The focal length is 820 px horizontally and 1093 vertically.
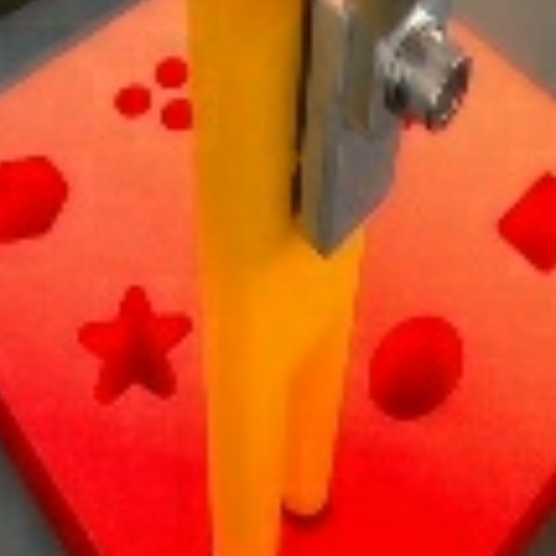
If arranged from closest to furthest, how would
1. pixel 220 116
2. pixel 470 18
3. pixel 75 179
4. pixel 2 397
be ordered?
pixel 220 116 → pixel 2 397 → pixel 75 179 → pixel 470 18

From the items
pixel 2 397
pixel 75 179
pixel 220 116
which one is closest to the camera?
pixel 220 116

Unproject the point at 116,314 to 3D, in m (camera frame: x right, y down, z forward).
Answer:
(-0.056, 0.010, 0.279)

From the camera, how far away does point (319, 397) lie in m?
0.20

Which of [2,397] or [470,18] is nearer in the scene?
[2,397]

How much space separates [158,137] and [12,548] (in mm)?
129

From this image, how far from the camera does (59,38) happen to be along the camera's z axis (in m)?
0.43

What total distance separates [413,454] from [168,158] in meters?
0.13

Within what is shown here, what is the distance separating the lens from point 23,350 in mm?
270

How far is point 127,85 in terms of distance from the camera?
0.34 metres

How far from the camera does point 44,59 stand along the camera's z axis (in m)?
0.42

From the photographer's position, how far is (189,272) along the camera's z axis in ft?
0.95

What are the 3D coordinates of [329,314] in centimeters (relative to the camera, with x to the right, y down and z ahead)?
(1.1, 0.6, 17.9)

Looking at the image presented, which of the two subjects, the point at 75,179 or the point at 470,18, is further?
the point at 470,18

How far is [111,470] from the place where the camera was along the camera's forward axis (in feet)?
0.82

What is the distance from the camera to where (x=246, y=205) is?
0.14 m

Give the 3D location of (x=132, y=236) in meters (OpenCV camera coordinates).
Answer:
(-0.053, -0.011, 0.297)

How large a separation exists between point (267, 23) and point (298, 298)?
0.06 m

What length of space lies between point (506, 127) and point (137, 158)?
0.15 metres

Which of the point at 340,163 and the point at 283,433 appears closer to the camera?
the point at 340,163

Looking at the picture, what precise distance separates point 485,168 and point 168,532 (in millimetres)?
165

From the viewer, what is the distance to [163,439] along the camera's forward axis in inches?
10.06
